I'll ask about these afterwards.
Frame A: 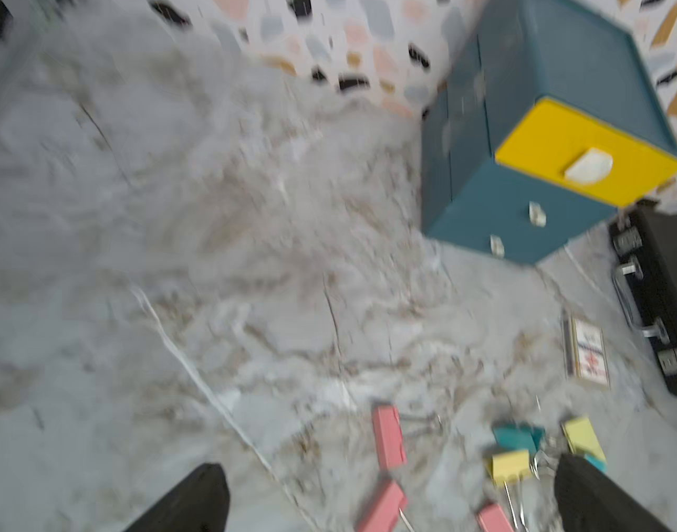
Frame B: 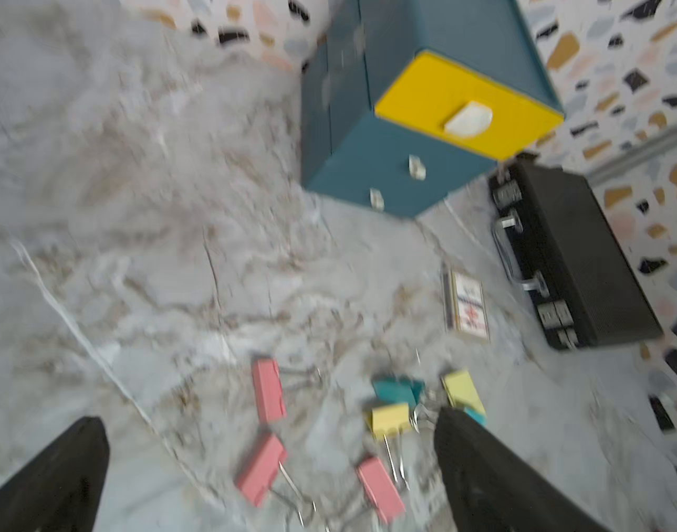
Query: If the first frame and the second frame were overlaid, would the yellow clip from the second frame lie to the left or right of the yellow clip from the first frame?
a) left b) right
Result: a
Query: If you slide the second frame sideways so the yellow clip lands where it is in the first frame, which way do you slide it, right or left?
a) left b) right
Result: b
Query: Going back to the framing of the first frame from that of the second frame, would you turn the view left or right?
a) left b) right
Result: a
